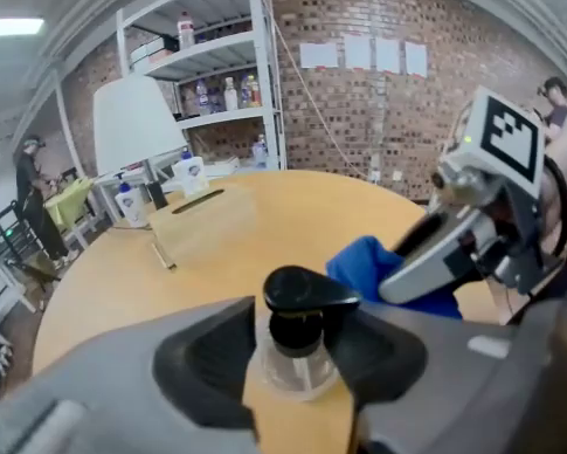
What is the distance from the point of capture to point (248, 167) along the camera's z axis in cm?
120.7

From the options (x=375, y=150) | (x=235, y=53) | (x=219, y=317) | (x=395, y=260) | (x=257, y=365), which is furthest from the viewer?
(x=375, y=150)

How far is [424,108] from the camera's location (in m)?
1.129

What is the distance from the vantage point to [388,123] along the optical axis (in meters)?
1.270

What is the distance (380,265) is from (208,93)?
5.917 feet

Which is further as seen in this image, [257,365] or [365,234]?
[365,234]

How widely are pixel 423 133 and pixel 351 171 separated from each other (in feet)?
2.662

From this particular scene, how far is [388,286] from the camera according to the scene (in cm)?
12.5

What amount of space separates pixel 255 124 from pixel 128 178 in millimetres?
1219

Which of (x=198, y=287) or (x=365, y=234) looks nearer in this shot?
(x=198, y=287)

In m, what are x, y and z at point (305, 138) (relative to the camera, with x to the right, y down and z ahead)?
(0.199, -0.781, 1.442)

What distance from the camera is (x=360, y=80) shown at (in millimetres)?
1097

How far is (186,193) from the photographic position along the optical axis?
521mm

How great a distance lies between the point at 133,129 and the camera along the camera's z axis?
240 millimetres

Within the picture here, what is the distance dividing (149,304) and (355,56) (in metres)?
1.855

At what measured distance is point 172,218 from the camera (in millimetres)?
315

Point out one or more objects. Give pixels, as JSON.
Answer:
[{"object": "small clear soap dispenser", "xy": [304, 301]}]

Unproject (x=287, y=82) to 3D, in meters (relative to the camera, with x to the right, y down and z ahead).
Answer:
(0.030, -1.182, 1.178)
